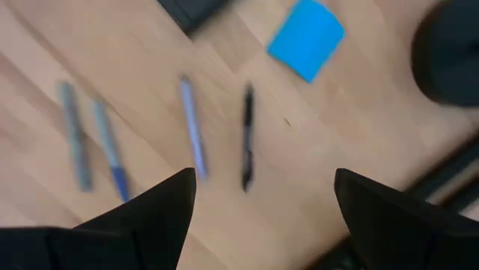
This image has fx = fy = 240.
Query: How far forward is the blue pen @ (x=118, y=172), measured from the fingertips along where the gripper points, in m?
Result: 0.172
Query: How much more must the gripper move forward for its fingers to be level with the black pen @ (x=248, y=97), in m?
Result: 0.202
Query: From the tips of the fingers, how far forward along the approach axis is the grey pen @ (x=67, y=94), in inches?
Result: 7.3
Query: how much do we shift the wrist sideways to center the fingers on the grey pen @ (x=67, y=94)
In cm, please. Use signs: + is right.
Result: -21.6
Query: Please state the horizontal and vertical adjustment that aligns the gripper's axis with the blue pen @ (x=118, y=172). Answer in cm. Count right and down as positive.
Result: (-16.5, 9.5)
